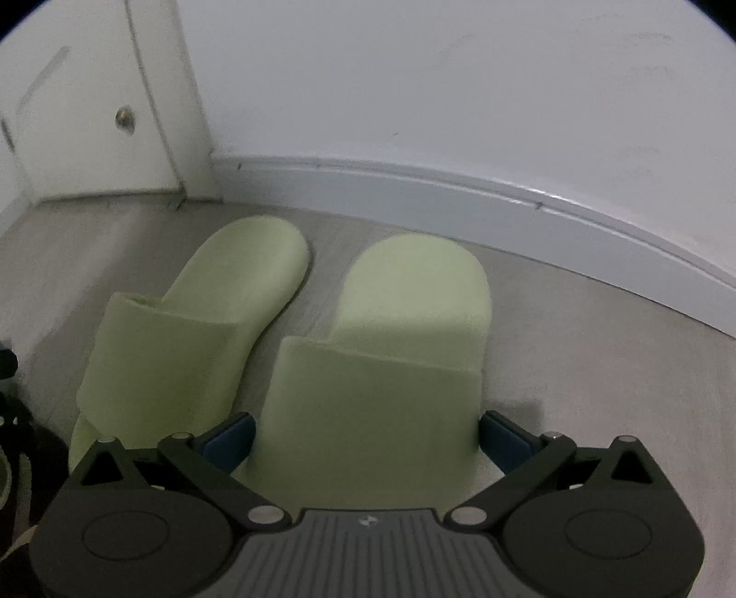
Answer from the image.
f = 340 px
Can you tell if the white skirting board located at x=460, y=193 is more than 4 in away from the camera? Yes.
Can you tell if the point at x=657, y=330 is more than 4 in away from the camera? Yes.
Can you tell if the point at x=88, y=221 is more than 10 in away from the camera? Yes.
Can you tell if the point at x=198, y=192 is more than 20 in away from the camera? No.
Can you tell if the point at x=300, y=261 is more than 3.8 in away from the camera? Yes.
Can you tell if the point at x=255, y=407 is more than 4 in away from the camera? Yes.
